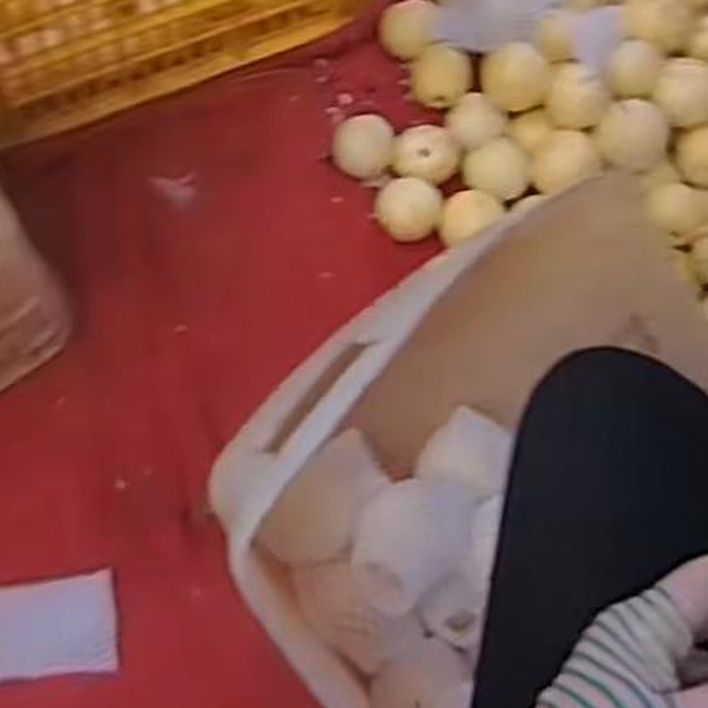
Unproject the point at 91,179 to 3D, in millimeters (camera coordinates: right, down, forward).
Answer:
(-231, -153, 902)

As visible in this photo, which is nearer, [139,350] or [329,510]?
[329,510]

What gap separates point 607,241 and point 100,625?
1.645 ft

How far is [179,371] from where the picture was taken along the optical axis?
34.34 inches

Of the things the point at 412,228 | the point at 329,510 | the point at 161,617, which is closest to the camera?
the point at 329,510

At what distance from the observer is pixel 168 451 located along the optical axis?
0.858 meters

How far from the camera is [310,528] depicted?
76.1 centimetres

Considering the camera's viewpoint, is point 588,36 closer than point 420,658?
No

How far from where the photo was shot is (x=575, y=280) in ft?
2.728

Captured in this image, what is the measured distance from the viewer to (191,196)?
0.917 metres

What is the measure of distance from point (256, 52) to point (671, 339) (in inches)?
17.95

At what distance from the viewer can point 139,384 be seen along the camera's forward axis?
2.870 ft

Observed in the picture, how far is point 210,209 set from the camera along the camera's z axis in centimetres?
91.7

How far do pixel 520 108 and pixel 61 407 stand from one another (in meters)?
0.483

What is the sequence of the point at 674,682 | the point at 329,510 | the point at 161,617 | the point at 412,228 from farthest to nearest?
the point at 412,228 → the point at 161,617 → the point at 329,510 → the point at 674,682

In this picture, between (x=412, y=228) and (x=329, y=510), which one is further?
(x=412, y=228)

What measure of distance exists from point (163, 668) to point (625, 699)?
1.708ft

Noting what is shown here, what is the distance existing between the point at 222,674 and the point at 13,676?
0.160 meters

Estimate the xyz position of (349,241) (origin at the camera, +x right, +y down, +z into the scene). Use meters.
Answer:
(-0.005, -0.100, 0.919)

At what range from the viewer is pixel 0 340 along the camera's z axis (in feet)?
2.611

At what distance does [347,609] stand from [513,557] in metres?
0.233

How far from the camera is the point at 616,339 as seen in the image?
33.75 inches

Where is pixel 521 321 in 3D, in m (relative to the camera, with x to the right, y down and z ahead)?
(0.133, -0.027, 0.832)
